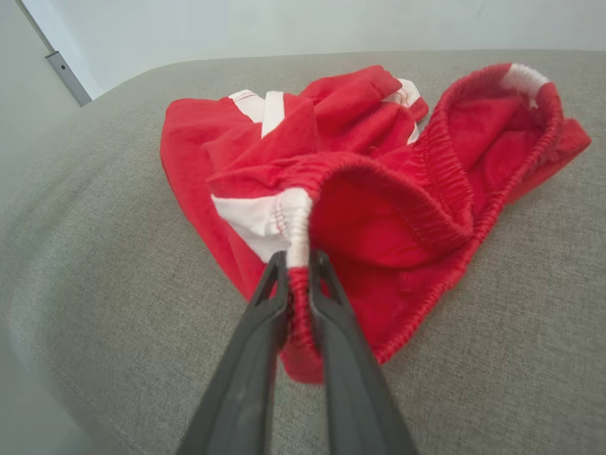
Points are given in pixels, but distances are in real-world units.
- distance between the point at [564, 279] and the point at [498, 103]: 9.0 cm
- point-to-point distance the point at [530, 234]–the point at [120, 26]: 102.0 cm
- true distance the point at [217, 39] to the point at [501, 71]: 70.6 cm
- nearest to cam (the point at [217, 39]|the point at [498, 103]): the point at [498, 103]
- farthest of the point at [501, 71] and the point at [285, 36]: the point at [285, 36]
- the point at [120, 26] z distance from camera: 81.7 cm
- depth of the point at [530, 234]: 15.6 cm
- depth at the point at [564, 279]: 13.6 cm
